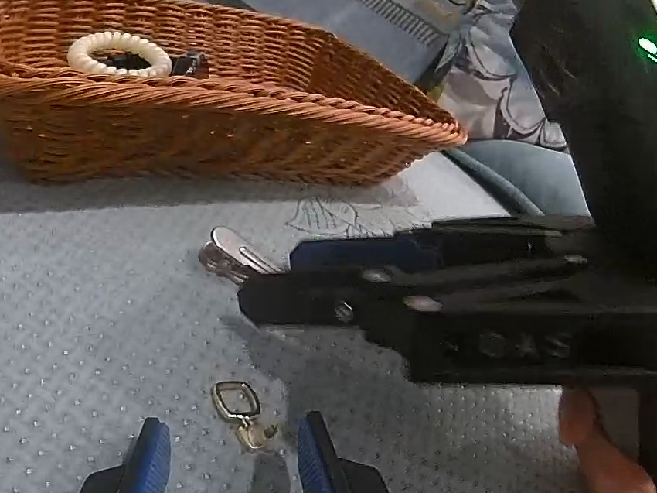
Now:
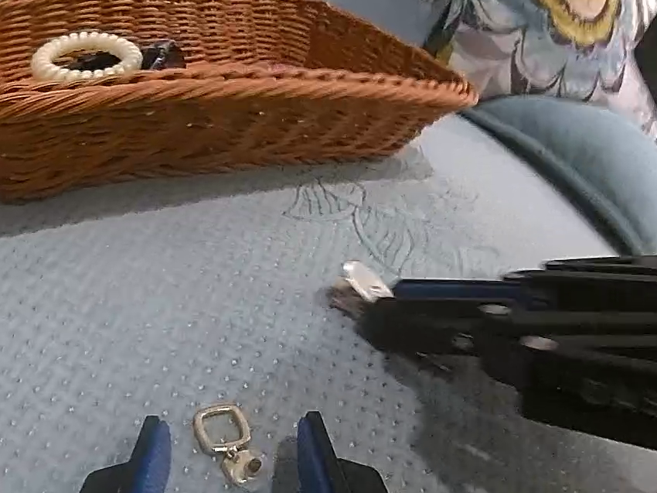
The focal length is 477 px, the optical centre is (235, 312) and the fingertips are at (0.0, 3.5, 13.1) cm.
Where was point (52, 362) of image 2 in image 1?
[79, 331]
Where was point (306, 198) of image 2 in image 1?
[305, 212]
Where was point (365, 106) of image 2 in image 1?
[367, 135]
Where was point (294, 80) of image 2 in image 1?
[311, 104]
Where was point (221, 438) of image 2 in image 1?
[234, 410]
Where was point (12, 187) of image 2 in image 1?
[40, 167]
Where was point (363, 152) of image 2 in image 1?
[356, 177]
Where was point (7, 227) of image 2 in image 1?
[33, 204]
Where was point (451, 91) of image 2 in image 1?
[444, 130]
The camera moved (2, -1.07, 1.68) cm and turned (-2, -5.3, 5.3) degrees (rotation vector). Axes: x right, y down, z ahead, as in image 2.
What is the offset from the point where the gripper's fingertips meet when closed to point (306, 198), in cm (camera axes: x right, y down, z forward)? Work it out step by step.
Match in image 1: (305, 212)
Lens distortion: small
Corrected for the turn = (305, 212) rotated by (2, 5.3, -5.3) degrees = (341, 184)
Parallax in x = 341 - 306 = 35 px
Pixels from centre = 341 - 235 = 106 px
Depth = (focal length * move right - pixels from centre * move ahead) / parallax = (477 * 2 - 106 * 1.68) / 35 = (954 - 178.08) / 35 = 775.92 / 35 = 22.2 cm
Right of the camera = (x - centre x) * depth / focal length = (306 - 235) * 22.2 / 477 = 3.3 cm
Down from the camera = (y - centre y) * depth / focal length = (198 - 312) * 22.2 / 477 = -5.3 cm
From the fingertips = (right, down, depth) - fingertips = (3.3, -5.3, 22.2) - (0.0, 3.5, 13.1) = (3.3, -8.8, 9.1) cm
Between the fingers? no
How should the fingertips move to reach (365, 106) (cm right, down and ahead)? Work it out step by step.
Match in image 1: (367, 135)
Lens distortion: significant, but it mostly cancels in the depth
Corrected for the turn = (367, 135) rotated by (2, 5.3, -5.3) degrees = (399, 96)
Parallax in x = 399 - 365 = 34 px
Pixels from centre = 399 - 235 = 164 px
Depth = (focal length * move right - pixels from centre * move ahead) / parallax = (477 * 2 - 164 * 1.68) / 34 = (954 - 275.52) / 34 = 678.48 / 34 = 20.0 cm
Right of the camera ≈ 6.0 cm
Down from the camera ≈ -9.5 cm
From the fingertips = (right, down, depth) - fingertips = (6.0, -9.5, 20.0) - (0.0, 3.5, 13.1) = (6.0, -13.0, 6.9) cm
Between the fingers? no
